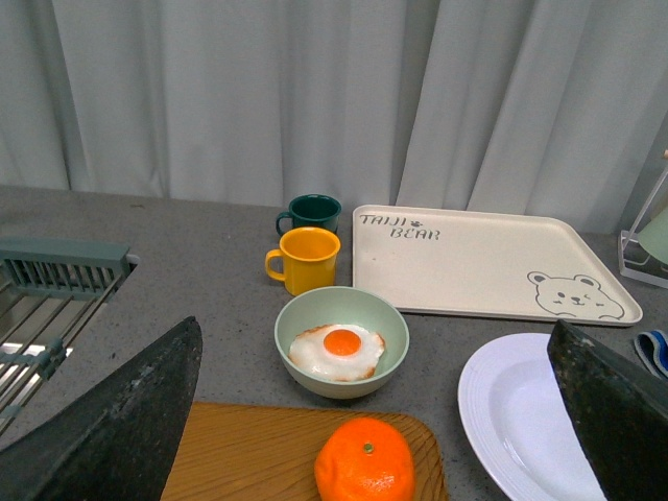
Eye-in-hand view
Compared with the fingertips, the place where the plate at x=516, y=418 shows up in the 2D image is lower.
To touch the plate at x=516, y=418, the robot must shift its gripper 16.8 centimetres right, 27.0 centimetres down and 19.0 centimetres forward.
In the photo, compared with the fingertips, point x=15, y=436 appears lower.
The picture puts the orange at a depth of 29.4 centimetres.
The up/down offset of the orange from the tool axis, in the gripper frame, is 20.5 centimetres down.
